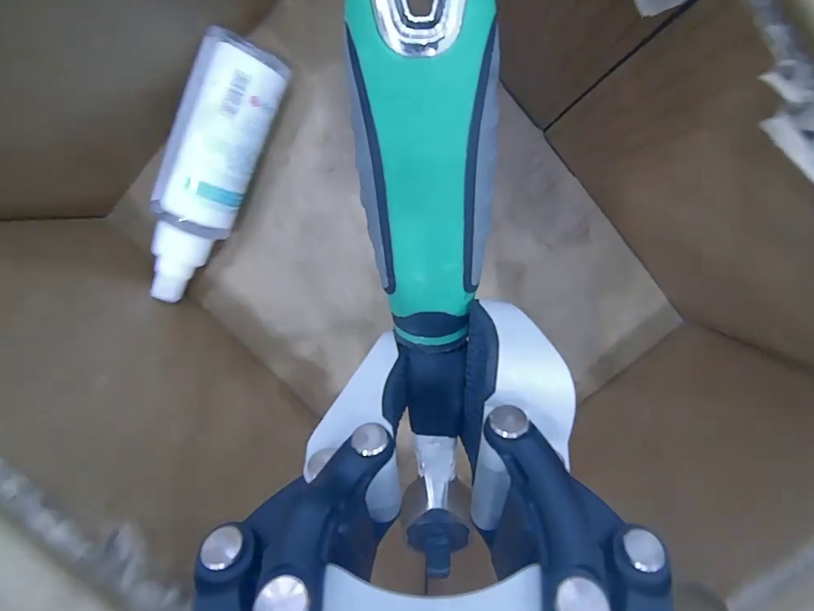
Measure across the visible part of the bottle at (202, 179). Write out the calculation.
Real size ~ 15.0 cm
Edges: (159, 300), (251, 44)
Apparent size = sqrt((251 - 159)**2 + (300 - 44)**2) = 272 px
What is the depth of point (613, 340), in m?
0.254
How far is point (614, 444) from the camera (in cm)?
22.1
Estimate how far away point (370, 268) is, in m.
0.241
